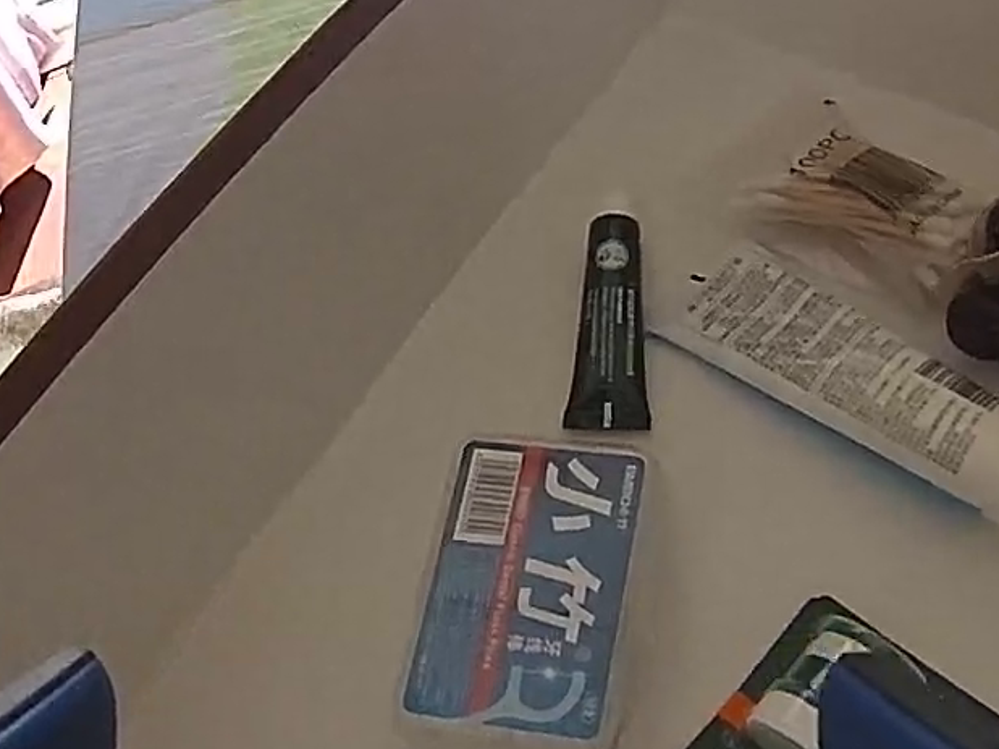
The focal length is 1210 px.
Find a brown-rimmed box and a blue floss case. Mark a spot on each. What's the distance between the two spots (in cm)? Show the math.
Brown-rimmed box: at (235, 186), depth ≈ 28.4 cm
Blue floss case: at (527, 607), depth ≈ 29.1 cm
Offset across the image ≈ 12.4 cm
Depth offset = 29.1 - 28.4 = 0.7 cm
Total distance = sqrt(offset across the image^2 + depth offset^2) = sqrt(12.4^2 + 0.7^2) = 12.4 cm
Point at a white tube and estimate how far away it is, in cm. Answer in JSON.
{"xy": [865, 387], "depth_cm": 31.7}
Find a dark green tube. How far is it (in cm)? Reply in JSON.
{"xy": [611, 322], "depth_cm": 35.3}
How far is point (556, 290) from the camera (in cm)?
37.7
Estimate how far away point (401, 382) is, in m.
0.371
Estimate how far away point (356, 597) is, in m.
0.335
